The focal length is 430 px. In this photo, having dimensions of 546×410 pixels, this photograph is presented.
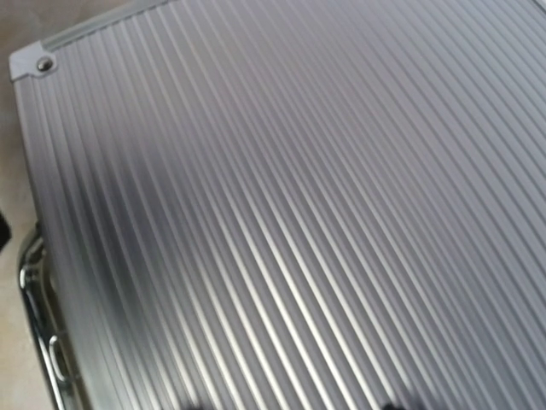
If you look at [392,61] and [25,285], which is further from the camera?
[25,285]

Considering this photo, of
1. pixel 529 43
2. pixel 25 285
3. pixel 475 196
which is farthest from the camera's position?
pixel 25 285

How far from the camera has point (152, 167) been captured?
12.4 centimetres

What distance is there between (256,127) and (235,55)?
2.9 centimetres

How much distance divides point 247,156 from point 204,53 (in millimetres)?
43

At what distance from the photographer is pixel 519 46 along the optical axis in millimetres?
134

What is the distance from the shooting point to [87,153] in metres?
0.127

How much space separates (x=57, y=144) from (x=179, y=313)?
0.224 feet

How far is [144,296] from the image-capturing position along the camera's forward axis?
10.9cm

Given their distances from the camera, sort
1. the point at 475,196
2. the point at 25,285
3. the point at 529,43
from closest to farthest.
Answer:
the point at 475,196, the point at 529,43, the point at 25,285

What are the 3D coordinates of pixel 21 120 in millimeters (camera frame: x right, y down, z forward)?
(-85, -29, 136)

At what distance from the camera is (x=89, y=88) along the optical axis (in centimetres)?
13.8

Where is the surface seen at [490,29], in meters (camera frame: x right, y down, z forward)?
(0.079, -0.062, 0.138)

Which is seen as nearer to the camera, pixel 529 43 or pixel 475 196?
pixel 475 196

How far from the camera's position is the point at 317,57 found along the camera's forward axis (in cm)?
13.6

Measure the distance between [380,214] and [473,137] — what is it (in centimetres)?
3.8

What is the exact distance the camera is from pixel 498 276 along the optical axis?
10.4 centimetres

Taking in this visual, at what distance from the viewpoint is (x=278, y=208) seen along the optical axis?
11.6 cm

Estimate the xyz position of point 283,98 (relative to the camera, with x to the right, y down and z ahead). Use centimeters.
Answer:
(0.5, -3.2, 13.0)

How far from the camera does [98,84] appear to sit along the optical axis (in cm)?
13.8

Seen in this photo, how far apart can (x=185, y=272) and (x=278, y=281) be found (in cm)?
2.4

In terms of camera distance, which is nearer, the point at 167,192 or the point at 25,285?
the point at 167,192

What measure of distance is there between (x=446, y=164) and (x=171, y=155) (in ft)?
0.260
